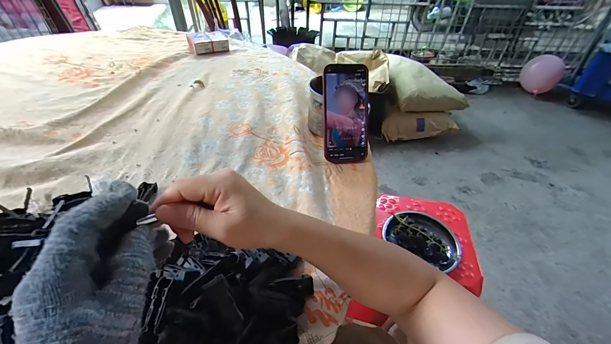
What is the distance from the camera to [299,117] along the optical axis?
549 mm

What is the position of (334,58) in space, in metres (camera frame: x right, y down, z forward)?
(0.216, -0.843, 2.060)

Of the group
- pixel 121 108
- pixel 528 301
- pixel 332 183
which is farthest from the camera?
pixel 528 301

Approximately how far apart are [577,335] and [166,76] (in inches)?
66.47

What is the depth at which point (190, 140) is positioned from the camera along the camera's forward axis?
0.51 meters

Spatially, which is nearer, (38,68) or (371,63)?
(38,68)

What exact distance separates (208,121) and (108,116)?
200 millimetres

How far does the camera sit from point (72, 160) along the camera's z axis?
44.5 centimetres

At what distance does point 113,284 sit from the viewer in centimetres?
17.4

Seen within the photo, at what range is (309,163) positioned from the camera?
0.46 meters

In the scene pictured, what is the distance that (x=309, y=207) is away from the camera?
40.0 cm

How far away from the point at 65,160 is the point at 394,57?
2093mm

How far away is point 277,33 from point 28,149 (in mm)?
2226

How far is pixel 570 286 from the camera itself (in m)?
1.22

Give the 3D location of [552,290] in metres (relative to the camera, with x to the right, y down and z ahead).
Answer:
(1.065, 0.511, 1.193)

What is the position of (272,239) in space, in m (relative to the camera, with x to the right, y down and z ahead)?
(-0.028, 0.057, 0.236)

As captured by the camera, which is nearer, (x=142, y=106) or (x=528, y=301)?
(x=142, y=106)

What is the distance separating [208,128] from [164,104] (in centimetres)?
13.7

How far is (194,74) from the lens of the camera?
70.8 centimetres

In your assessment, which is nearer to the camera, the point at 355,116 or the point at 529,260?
the point at 355,116

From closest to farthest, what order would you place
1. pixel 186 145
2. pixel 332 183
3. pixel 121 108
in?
pixel 332 183, pixel 186 145, pixel 121 108

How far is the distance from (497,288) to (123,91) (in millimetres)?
1501

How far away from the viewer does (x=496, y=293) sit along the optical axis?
1.15 meters
